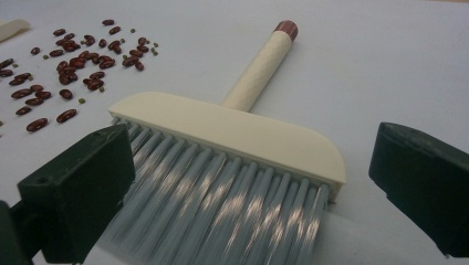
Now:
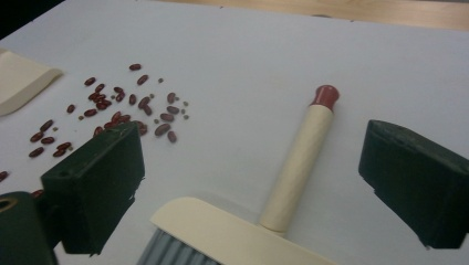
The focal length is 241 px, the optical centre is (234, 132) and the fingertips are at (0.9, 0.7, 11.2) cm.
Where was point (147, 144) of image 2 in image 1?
[115, 73]
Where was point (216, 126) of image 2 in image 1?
[183, 58]
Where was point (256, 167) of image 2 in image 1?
[219, 82]
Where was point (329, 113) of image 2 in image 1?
[288, 38]
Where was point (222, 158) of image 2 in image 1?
[188, 79]
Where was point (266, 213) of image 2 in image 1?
[228, 100]
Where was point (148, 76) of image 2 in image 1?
[121, 28]
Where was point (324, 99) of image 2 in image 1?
[285, 29]
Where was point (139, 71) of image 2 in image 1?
[112, 25]
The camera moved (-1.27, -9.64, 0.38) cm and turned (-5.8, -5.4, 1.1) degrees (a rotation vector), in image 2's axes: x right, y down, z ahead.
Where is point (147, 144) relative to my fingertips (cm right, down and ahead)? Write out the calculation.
Same point in image 1: (115, 73)
Lens distortion: small
With the camera's turn undone = (115, 73) rotated by (5.8, 5.4, -1.1) degrees = (138, 52)
Shift in y = 52 - 144 = -92 px
Pixels from centre = 52 - 132 = -80 px
Depth = (focal length × move down - pixels from centre × move ahead) / shift = (241 × (-9.64) - (-80) × 0.38) / (-92) = (-2323.24 - (-30.4)) / (-92) = -2292.84 / (-92) = 24.9 cm
Right of the camera = (x - centre x) × depth / focal length = (147 - 234) × 24.9 / 241 = -9.0 cm
Down from the camera = (y - centre y) × depth / focal length = (144 - 132) × 24.9 / 241 = 1.2 cm
From the fingertips = (right, down, depth) - fingertips = (-9.0, 1.2, 24.9) - (0.9, 0.7, 11.2) = (-9.9, 0.5, 13.7) cm
Between the fingers? no
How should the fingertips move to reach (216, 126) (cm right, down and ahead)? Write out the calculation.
Same point in image 1: (183, 58)
Lens distortion: small
With the camera's turn undone = (183, 58) rotated by (5.8, 5.4, -1.1) degrees = (203, 33)
Shift in y = 33 - 126 = -93 px
Pixels from centre = 33 - 132 = -99 px
Depth = (focal length × move down - pixels from centre × move ahead) / shift = (241 × (-9.64) - (-99) × 0.38) / (-93) = (-2323.24 - (-37.62)) / (-93) = -2285.62 / (-93) = 24.6 cm
Right of the camera = (x - centre x) × depth / focal length = (216 - 234) × 24.6 / 241 = -1.8 cm
Down from the camera = (y - centre y) × depth / focal length = (126 - 132) × 24.6 / 241 = -0.6 cm
From the fingertips = (right, down, depth) - fingertips = (-1.8, -0.6, 24.6) - (0.9, 0.7, 11.2) = (-2.7, -1.3, 13.4) cm
Between the fingers? no
